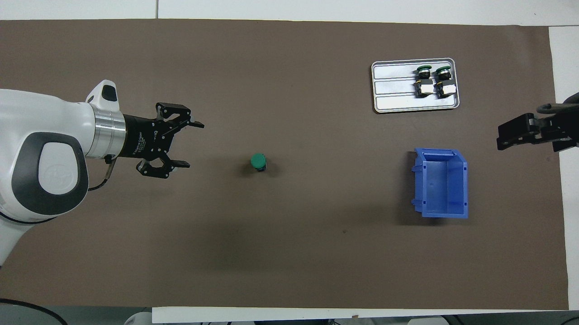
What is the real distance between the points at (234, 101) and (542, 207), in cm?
89.5
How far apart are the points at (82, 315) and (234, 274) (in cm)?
126.0
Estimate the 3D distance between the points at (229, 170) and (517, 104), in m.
0.828
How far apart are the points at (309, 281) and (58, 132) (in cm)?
65.0
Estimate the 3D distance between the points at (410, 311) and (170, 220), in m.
0.683
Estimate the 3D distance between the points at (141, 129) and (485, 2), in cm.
99.1
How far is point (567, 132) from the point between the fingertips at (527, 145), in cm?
12.2
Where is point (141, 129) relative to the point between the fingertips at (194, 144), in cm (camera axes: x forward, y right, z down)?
-13.4, -4.9, -1.8
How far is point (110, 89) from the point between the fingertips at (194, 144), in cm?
19.4
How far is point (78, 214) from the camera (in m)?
0.838
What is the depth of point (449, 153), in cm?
82.0
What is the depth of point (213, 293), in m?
0.817
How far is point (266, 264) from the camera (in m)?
0.833
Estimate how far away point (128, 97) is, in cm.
86.5
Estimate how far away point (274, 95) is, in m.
0.873
